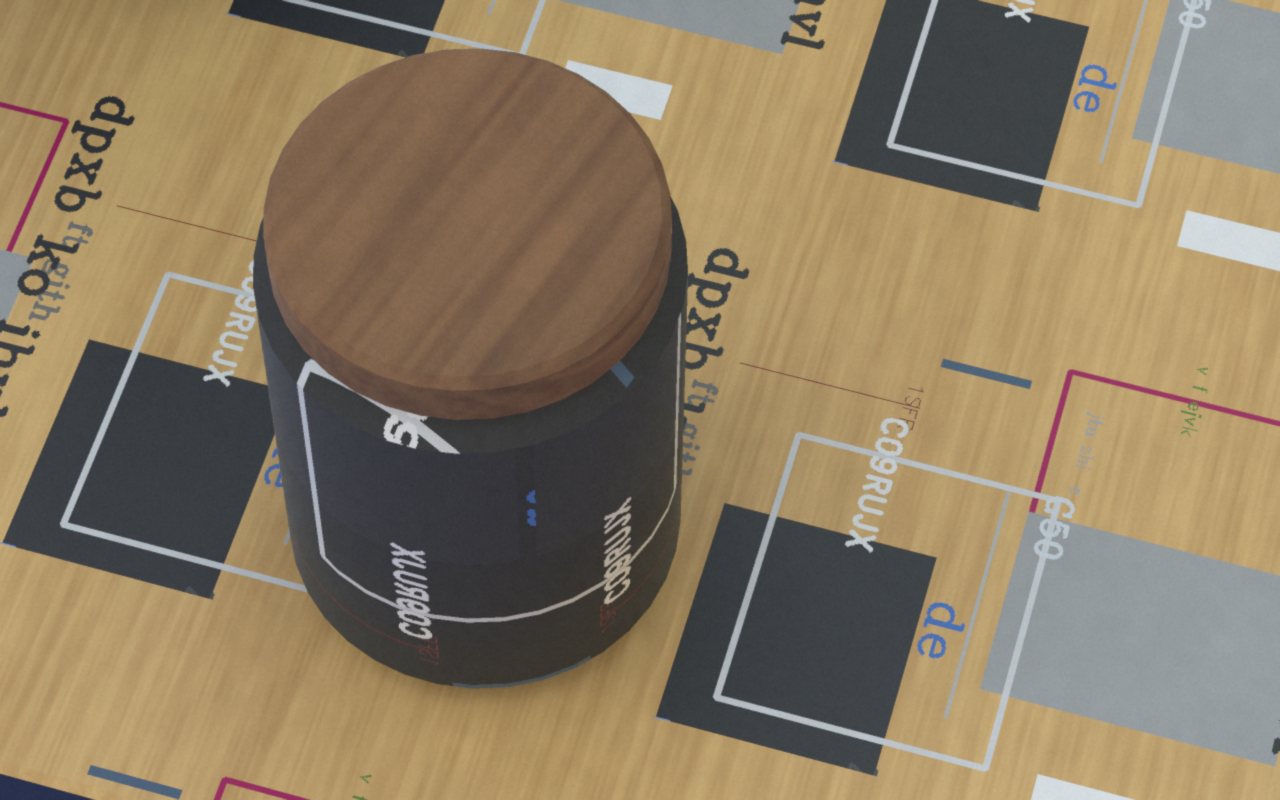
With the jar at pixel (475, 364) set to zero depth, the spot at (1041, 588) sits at 0.122 m.
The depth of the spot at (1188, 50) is 0.941 m.
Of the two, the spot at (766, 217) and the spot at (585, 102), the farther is the spot at (766, 217).
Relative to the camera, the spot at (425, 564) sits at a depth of 0.800 m.
